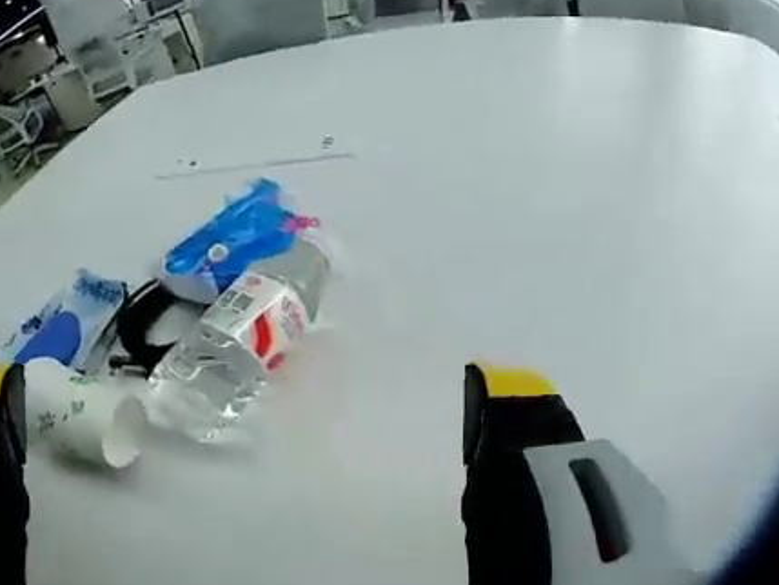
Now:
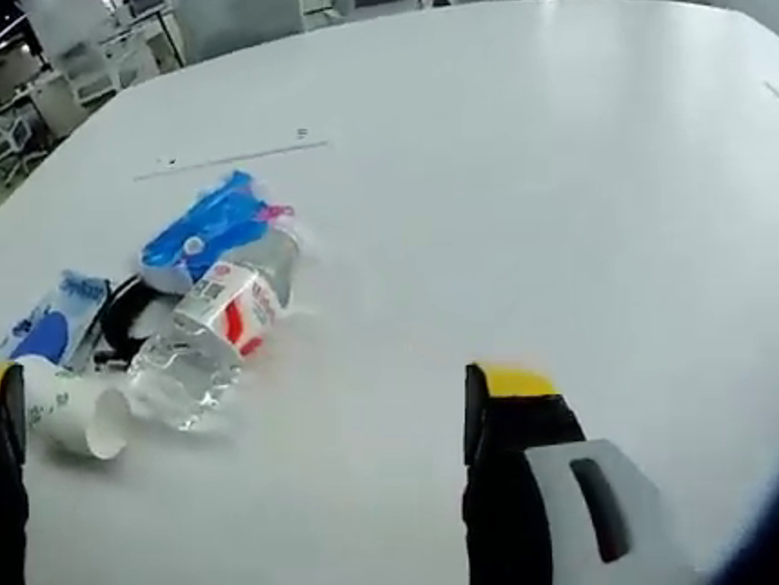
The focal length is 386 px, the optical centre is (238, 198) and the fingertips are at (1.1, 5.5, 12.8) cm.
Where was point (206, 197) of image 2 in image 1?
[232, 204]
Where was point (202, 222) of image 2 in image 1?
[228, 229]
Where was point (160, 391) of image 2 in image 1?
[183, 402]
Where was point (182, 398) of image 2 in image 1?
[205, 410]
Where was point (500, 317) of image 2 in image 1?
[518, 332]
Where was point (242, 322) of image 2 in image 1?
[271, 336]
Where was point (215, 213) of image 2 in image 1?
[241, 221]
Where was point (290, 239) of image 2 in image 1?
[319, 251]
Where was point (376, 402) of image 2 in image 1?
[400, 418]
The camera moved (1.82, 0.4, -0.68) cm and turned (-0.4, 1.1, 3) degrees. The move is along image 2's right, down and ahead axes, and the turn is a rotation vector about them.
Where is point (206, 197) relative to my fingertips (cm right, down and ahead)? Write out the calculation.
Match in image 1: (232, 204)
Lens distortion: small
With the camera's turn undone = (232, 204) rotated by (0.4, -1.1, -3) degrees = (225, 202)
Parallax in x = 225 - 206 = 19 px
Pixels from centre = 225 - 238 = -13 px
Depth = (focal length × move right - pixels from centre × move ahead) / parallax = (386 × 1.82 - (-13) × (-0.68)) / 19 = (702.52 - 8.84) / 19 = 693.68 / 19 = 36.5 cm
Right of the camera = (x - centre x) × depth / focal length = (206 - 238) × 36.5 / 386 = -3.0 cm
Down from the camera = (y - centre y) × depth / focal length = (197 - 198) × 36.5 / 386 = -0.1 cm
Offset = (right, down, depth) - fingertips = (-3.0, -0.1, 36.5) - (1.1, 5.5, 12.8) = (-4.1, -5.6, 23.7) cm
If I closed now, would that point be between the fingertips? no
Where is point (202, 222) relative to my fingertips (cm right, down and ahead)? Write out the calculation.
Match in image 1: (228, 229)
Lens distortion: small
With the camera's turn undone = (228, 229) rotated by (0.4, -1.1, -3) degrees = (222, 227)
Parallax in x = 222 - 202 = 20 px
Pixels from centre = 222 - 238 = -16 px
Depth = (focal length × move right - pixels from centre × move ahead) / parallax = (386 × 1.82 - (-16) × (-0.68)) / 20 = (702.52 - 10.88) / 20 = 691.64 / 20 = 34.6 cm
Right of the camera = (x - centre x) × depth / focal length = (202 - 238) × 34.6 / 386 = -3.2 cm
Down from the camera = (y - centre y) × depth / focal length = (222 - 198) × 34.6 / 386 = 2.2 cm
Offset = (right, down, depth) - fingertips = (-3.2, 2.2, 34.6) - (1.1, 5.5, 12.8) = (-4.3, -3.3, 21.8) cm
If I closed now, would that point be between the fingertips? no
